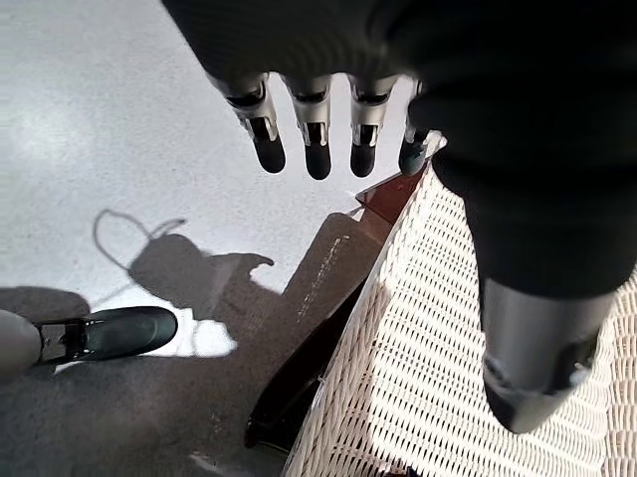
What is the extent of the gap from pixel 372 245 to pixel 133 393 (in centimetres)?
47.9

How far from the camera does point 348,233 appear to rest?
0.636m

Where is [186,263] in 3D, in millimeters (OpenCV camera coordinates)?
(-222, 12, 498)

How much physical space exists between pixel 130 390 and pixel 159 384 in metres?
0.036

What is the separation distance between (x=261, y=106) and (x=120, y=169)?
46.4 centimetres

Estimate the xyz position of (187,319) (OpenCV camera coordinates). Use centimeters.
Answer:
(-21.4, 9.8, 48.6)

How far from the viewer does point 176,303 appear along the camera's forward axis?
484mm

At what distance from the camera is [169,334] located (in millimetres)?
464

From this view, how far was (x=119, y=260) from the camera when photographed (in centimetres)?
46.3

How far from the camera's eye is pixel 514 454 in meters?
0.274

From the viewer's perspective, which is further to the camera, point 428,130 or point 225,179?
point 225,179

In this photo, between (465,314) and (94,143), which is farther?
(94,143)

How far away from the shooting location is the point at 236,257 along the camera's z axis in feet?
1.735

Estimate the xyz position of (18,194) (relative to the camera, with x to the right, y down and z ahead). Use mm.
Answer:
(-422, -86, 427)

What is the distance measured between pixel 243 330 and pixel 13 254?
0.322 m

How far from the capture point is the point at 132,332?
43.0 centimetres

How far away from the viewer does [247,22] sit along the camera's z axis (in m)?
0.064

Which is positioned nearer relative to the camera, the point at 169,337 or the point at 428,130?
the point at 428,130

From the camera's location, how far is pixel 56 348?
1.108ft

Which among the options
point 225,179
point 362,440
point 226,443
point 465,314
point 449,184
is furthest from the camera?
point 225,179

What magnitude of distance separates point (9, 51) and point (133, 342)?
47.1cm

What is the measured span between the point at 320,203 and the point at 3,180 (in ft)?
1.560

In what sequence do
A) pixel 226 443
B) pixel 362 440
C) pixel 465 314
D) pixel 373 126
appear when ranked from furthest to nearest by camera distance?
pixel 226 443, pixel 465 314, pixel 362 440, pixel 373 126
